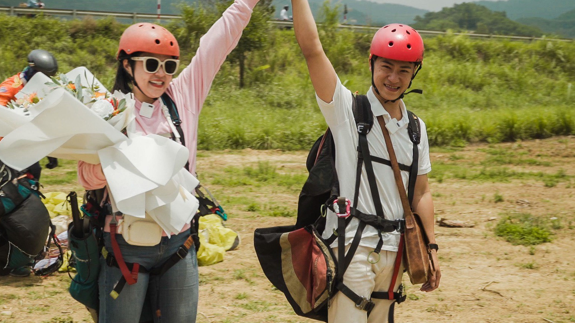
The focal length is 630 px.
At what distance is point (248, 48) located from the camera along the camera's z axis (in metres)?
20.8

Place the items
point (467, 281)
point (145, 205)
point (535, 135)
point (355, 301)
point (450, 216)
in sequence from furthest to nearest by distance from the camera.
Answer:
point (535, 135) > point (450, 216) > point (467, 281) > point (355, 301) > point (145, 205)

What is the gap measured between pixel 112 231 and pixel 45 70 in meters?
4.10

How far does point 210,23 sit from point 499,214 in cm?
1396

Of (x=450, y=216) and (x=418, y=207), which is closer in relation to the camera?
(x=418, y=207)

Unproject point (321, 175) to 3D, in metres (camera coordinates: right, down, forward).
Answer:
(0.17, 0.07, 3.15)

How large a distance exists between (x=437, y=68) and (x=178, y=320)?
2469cm

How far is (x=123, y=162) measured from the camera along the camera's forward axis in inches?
97.6

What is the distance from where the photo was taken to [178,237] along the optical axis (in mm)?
2816

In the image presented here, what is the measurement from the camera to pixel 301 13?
2.93 meters

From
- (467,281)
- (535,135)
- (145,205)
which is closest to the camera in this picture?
(145,205)

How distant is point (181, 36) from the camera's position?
890 inches

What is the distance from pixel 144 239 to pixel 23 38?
24.4m

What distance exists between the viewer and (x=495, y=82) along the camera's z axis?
84.0 ft

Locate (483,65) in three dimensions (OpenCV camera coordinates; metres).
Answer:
(8.62, -4.26, 28.08)

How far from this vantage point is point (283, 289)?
321 cm

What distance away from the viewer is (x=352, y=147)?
10.1 ft

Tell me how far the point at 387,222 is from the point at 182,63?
22149mm

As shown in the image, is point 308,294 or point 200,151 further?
point 200,151

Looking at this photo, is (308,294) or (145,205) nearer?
(145,205)

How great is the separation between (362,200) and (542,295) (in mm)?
3589

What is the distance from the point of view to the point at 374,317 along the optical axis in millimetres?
3177

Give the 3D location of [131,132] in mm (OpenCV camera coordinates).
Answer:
(-660, -122, 2636)
